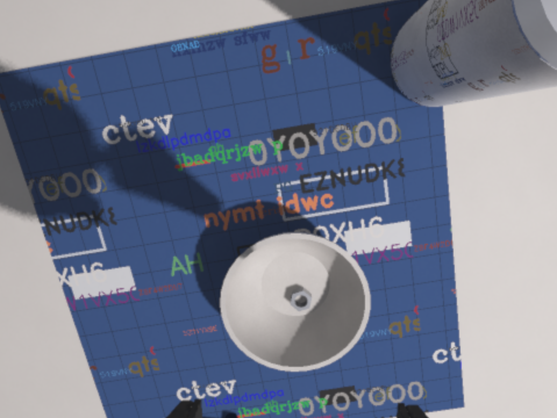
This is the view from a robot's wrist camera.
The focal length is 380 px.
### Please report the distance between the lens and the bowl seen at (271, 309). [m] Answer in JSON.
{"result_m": 0.25}

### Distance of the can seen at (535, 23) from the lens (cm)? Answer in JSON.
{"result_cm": 10}

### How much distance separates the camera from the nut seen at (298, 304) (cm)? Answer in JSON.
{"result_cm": 25}

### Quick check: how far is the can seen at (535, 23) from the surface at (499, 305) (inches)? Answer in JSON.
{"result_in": 8}

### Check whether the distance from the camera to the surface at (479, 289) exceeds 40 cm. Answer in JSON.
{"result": false}

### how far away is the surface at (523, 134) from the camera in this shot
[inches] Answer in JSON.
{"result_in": 9}

